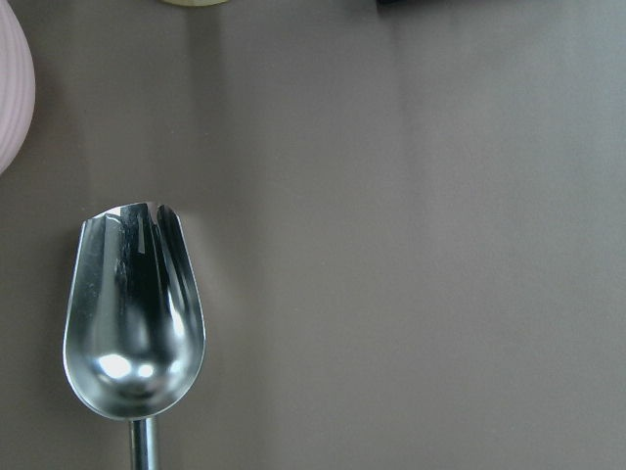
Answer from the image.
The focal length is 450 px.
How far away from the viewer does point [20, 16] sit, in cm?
32.9
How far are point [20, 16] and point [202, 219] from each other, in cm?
20.0
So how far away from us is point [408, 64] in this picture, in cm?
32.4
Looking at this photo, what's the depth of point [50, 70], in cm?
33.1
